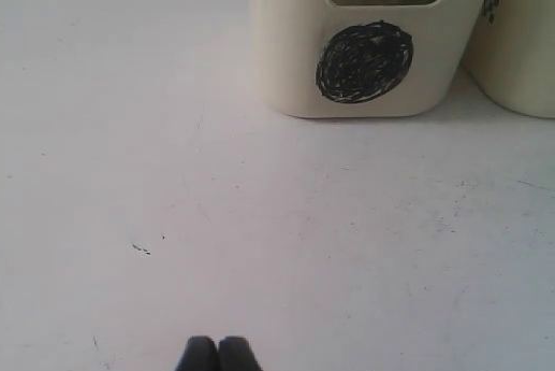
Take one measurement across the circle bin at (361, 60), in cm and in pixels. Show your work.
True span ≈ 15.1 cm
Opposite edges: (254, 58), (459, 58)
Span in pixels = 459 - 254 = 205 px
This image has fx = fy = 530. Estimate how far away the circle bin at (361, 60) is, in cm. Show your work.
Depth = focal length × true span / span in pixels = 530 × 15.1 / 205 = 39.0 cm
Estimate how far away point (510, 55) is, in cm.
40.6
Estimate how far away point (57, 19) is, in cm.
59.4
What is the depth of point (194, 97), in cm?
45.9
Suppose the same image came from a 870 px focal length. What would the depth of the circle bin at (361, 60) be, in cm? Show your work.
Depth = focal length × true span / span in pixels = 870 × 15.1 / 205 = 64.1 cm
